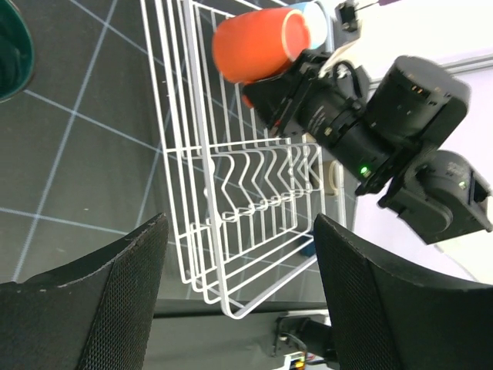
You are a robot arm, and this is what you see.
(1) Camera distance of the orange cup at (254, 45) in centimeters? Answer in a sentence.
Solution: The camera sees the orange cup at (254, 45) at a depth of 34.5 centimeters.
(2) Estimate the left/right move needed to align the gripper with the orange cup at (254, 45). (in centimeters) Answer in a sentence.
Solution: To be in line with the orange cup at (254, 45), the fingertips should slide 1.4 centimeters right.
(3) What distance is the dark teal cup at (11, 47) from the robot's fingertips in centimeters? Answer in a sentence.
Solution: The Euclidean distance from the gripper fingertips to the dark teal cup at (11, 47) is 22.6 centimeters.
